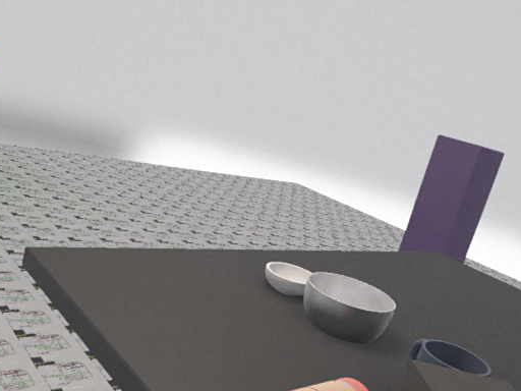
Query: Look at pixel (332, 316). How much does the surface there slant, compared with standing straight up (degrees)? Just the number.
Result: 9
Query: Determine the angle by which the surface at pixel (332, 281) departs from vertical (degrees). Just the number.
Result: 3
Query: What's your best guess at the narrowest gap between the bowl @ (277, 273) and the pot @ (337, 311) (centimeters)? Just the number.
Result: 1.0
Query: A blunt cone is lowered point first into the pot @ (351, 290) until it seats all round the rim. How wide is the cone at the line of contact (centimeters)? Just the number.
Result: 12.3
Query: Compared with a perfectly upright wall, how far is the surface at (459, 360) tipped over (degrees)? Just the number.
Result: 0
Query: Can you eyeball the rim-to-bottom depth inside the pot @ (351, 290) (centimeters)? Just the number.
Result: 4.5
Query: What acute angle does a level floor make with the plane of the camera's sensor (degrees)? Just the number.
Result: 80
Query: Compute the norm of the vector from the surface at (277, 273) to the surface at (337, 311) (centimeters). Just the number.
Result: 18.9
